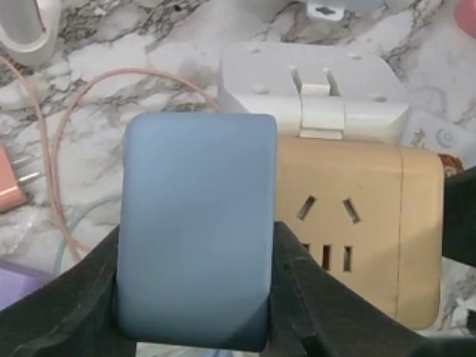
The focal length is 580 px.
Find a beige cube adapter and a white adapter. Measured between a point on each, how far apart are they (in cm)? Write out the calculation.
Beige cube adapter: at (364, 203), depth ≈ 17.3 cm
White adapter: at (324, 92), depth ≈ 19.9 cm
Offset across the image ≈ 3.7 cm
Depth offset = 19.9 - 17.3 = 2.6 cm
Straight-line distance = sqrt(offset across the image^2 + depth offset^2) = sqrt(3.7^2 + 2.6^2) = 4.5 cm
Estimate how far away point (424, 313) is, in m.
0.172
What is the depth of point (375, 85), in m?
0.203
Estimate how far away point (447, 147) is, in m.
0.475
